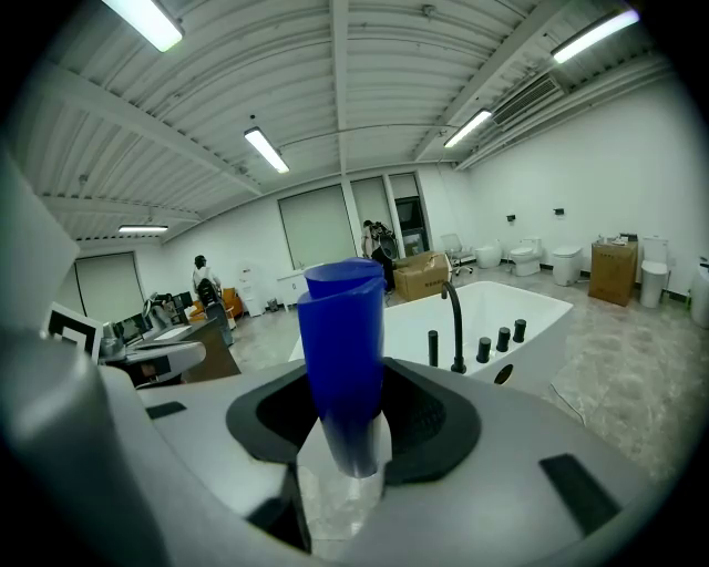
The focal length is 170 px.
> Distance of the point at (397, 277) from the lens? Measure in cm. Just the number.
280.0
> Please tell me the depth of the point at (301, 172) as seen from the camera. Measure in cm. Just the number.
313.4
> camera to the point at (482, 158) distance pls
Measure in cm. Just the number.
275.7
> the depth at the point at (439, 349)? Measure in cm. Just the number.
113.2
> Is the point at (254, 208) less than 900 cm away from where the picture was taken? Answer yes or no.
Yes.
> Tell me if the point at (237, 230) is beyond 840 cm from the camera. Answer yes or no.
No.
